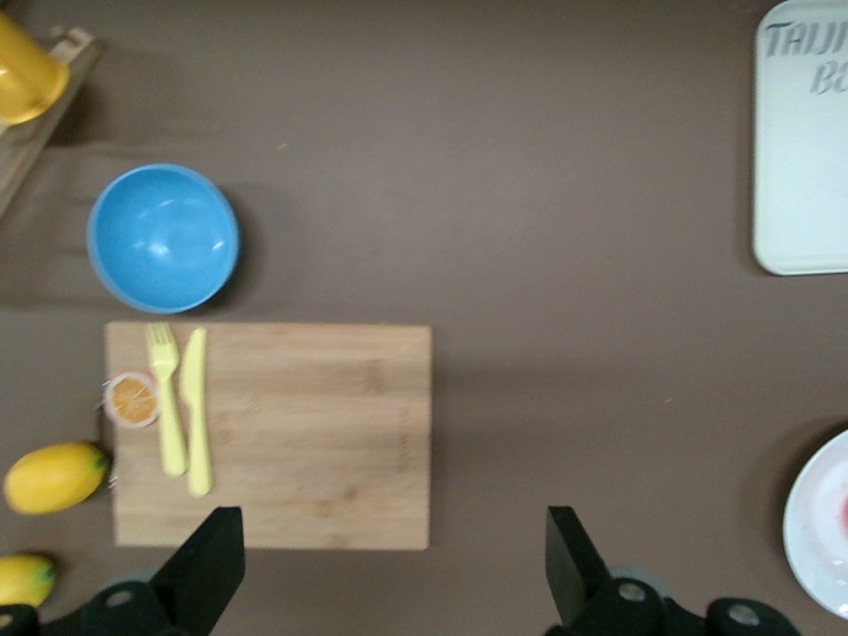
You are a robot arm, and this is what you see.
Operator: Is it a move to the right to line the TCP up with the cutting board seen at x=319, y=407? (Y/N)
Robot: N
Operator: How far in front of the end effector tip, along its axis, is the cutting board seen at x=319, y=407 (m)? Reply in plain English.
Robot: The axial distance from the jaws to the cutting board seen at x=319, y=407 is 0.356 m.
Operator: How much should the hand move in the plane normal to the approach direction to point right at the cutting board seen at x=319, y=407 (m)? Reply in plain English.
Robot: Aligning the claw with the cutting board seen at x=319, y=407 in gripper coordinates takes 0.101 m left and 0.054 m down.
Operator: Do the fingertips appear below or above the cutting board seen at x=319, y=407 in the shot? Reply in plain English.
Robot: In the shot, the fingertips are below the cutting board seen at x=319, y=407.
